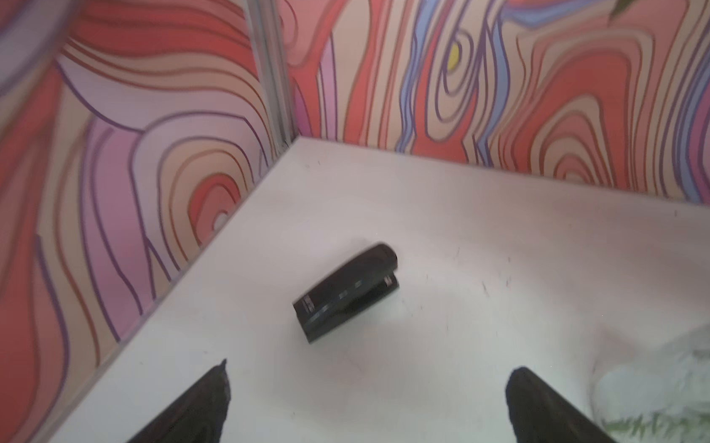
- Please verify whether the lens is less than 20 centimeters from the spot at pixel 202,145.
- No.
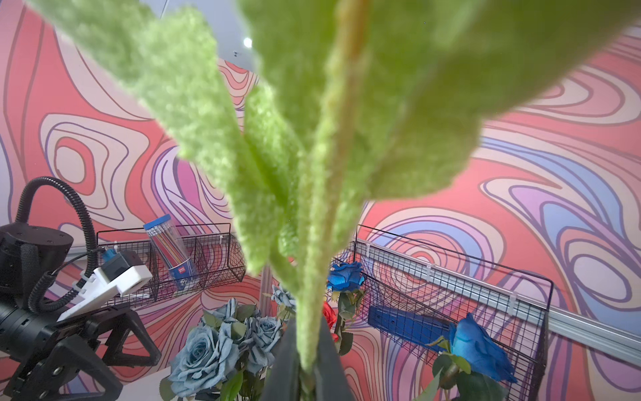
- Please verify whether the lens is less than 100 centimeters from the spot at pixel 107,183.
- Yes.
